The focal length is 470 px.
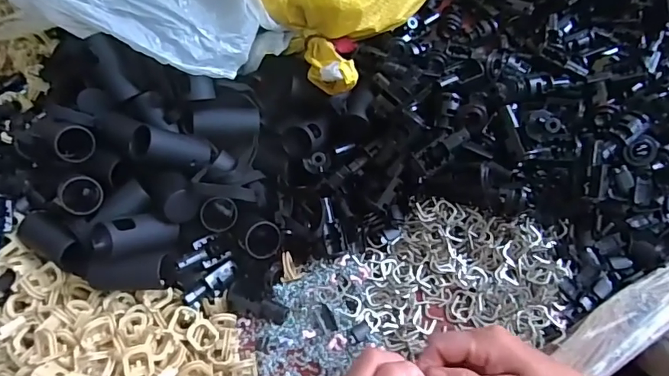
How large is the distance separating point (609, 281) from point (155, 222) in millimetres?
389

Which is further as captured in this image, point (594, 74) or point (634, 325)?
point (594, 74)

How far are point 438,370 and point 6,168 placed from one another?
16.41 inches

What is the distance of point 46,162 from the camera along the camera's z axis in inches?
17.09

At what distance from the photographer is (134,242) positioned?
1.218 ft

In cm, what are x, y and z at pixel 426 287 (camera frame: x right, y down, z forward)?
(8.2, 8.8, 41.9)

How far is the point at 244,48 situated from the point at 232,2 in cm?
4.1

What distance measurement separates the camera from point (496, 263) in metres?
0.416

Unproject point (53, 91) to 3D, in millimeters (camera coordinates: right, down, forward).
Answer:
(-288, -99, 484)

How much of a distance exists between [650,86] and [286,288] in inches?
16.31

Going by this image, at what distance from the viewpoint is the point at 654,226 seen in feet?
1.348

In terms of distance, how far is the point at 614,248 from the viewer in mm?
419

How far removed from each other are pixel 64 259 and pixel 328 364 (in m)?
0.230

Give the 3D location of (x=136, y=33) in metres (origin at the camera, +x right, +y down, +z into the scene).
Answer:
(-0.162, -0.126, 0.387)

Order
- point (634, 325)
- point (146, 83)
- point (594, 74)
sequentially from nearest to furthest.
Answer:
point (634, 325) → point (146, 83) → point (594, 74)

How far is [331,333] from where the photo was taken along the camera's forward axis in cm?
39.6

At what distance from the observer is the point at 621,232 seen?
1.373 feet

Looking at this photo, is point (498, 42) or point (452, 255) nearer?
point (452, 255)

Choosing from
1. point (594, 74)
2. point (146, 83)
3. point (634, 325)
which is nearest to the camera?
point (634, 325)

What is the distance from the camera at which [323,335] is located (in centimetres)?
39.8

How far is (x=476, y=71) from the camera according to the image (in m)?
0.446

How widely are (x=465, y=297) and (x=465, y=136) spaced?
0.458ft

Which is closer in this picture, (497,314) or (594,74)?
(497,314)
